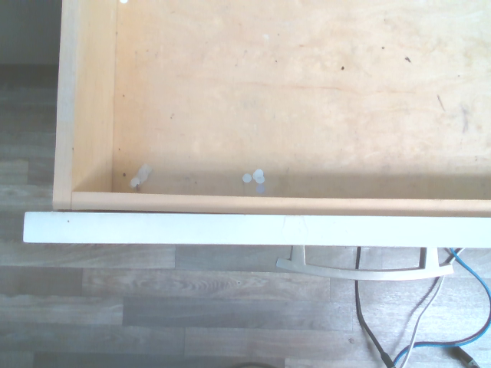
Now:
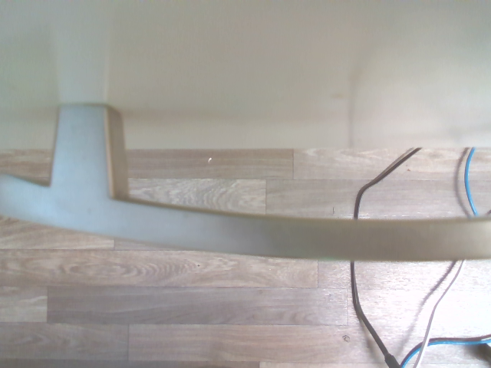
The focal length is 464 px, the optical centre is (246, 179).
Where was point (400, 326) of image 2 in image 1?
[392, 332]
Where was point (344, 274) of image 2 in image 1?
[350, 291]
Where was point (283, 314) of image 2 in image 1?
[303, 321]
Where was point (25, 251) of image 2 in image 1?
[107, 269]
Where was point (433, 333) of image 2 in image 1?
[418, 338]
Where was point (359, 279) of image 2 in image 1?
[361, 295]
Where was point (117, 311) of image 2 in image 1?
[176, 317]
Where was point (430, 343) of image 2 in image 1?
[415, 346]
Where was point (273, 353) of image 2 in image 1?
[295, 352]
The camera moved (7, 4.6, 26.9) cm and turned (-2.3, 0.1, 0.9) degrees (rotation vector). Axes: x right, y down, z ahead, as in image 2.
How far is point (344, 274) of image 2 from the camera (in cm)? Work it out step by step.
Same point in image 1: (350, 291)
Lens distortion: small
Without the rotation = (350, 291) rotated by (2.3, -0.1, -0.9) degrees = (350, 270)
Shift in x = 350 - 344 = 6 px, too small to triangulate
Estimated depth: about 83.8 cm
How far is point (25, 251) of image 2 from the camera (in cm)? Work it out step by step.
Same point in image 1: (107, 269)
Lens distortion: small
Without the rotation = (107, 269) rotated by (2.3, -0.1, -0.9) degrees = (108, 252)
Shift in x = 108 - 25 = 83 px
Pixels from centre = 108 - 246 = -138 px
Depth = (focal length * move right - pixels from centre * move ahead) / shift = (464 * 7 - (-138) * 26.9) / 83 = (3248 - (-3712.2)) / 83 = 6960.2 / 83 = 83.9 cm
